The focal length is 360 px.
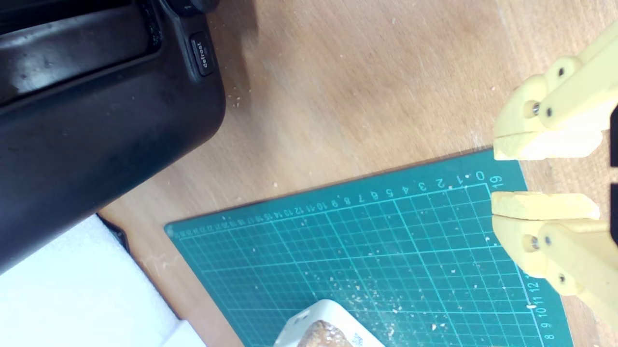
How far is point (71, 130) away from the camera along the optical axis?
186 millimetres

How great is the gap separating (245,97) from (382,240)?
0.19m

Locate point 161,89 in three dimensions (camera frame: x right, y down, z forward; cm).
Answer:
(-9.1, -6.1, 23.7)

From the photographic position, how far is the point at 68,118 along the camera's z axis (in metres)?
0.18

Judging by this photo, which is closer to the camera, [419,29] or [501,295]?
[419,29]

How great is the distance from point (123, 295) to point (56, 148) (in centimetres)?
45.3

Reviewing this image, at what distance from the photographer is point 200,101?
0.893ft

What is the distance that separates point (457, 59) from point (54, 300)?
1.856 ft

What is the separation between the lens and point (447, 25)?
0.23m

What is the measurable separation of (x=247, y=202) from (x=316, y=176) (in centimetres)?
10.2

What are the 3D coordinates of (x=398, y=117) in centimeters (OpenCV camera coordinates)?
(7.8, -5.0, 27.5)

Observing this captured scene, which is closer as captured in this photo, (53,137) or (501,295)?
(53,137)

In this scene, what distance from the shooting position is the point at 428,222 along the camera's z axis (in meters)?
0.30

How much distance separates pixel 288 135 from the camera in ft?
1.09

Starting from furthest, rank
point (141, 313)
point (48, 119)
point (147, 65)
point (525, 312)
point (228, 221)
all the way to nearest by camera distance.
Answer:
point (141, 313)
point (228, 221)
point (525, 312)
point (147, 65)
point (48, 119)

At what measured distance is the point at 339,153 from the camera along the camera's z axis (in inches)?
12.41

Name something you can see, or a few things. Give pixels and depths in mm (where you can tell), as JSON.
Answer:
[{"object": "block", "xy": [309, 320]}, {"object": "bread", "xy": [324, 336]}, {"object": "mat", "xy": [386, 241], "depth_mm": 336}]

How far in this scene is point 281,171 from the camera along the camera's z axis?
357 mm
